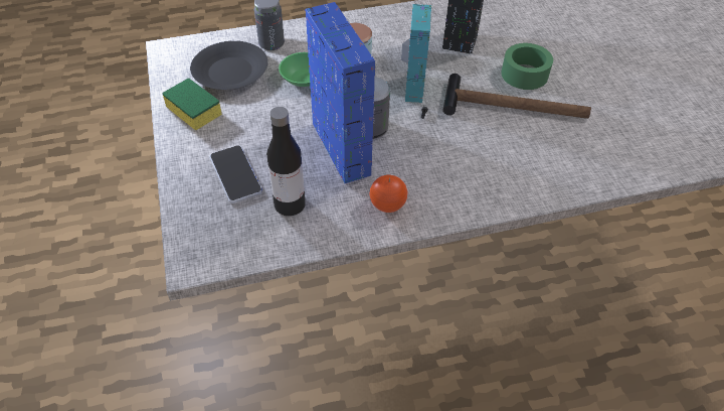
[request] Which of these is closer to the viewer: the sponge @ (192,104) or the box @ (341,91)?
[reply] The box
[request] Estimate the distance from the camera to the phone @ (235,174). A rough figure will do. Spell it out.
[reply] One hundred twenty-six centimetres
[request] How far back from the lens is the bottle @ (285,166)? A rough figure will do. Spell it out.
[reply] One hundred ten centimetres
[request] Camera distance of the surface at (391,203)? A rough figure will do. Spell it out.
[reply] One hundred seventeen centimetres
